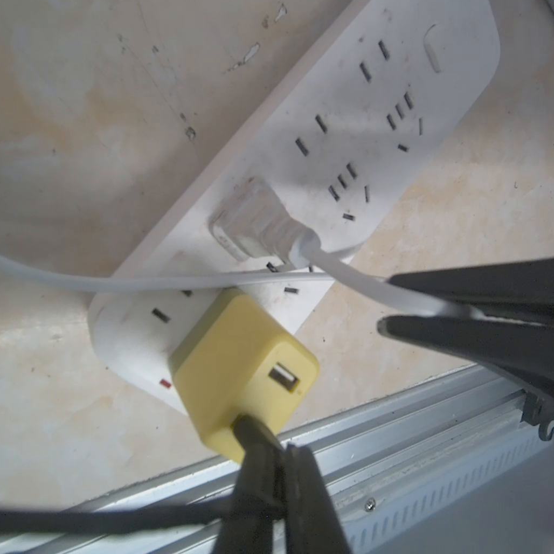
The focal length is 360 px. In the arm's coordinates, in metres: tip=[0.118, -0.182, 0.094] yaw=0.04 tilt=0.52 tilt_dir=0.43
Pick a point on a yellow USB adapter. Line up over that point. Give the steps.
Yellow USB adapter: pixel (242, 366)
Where the gripper would land: (216, 374)
Offset right in the picture ≈ 0.007 m
Offset up in the picture ≈ 0.004 m
Picture right, in the arm's axes = (cos(yaw), sin(yaw)) = (cos(0.04), sin(0.04)) = (0.999, 0.040)
Picture up, in the arm's axes = (-sin(yaw), cos(yaw)) = (-0.040, 0.999)
Move = offset right × picture right + offset up × picture up = 0.007 × (0.999, 0.040) + 0.004 × (-0.040, 0.999) = (0.007, 0.004) m
Target = tip + move = (0.118, -0.182) + (0.007, 0.004) = (0.125, -0.178) m
Distance to move = √(0.007² + 0.004²) = 0.008 m
Lined up before the move (within 0.02 m)? 0.008 < 0.02, so yes
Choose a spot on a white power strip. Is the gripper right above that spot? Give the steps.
White power strip: pixel (382, 91)
Where the gripper would land: (216, 374)
Offset right in the picture ≈ 0.092 m
Offset up in the picture ≈ 0.090 m
Picture right, in the arm's axes = (cos(yaw), sin(yaw)) = (cos(0.04), sin(0.04)) = (0.999, 0.040)
Picture up, in the arm's axes = (-sin(yaw), cos(yaw)) = (-0.040, 0.999)
Move = offset right × picture right + offset up × picture up = 0.092 × (0.999, 0.040) + 0.090 × (-0.040, 0.999) = (0.088, 0.094) m
Target = tip + move = (0.118, -0.182) + (0.088, 0.094) = (0.206, -0.088) m
Distance to move = √(0.088² + 0.094²) = 0.129 m
Lined up (within 0.02 m)? 0.129 ≥ 0.02, so no
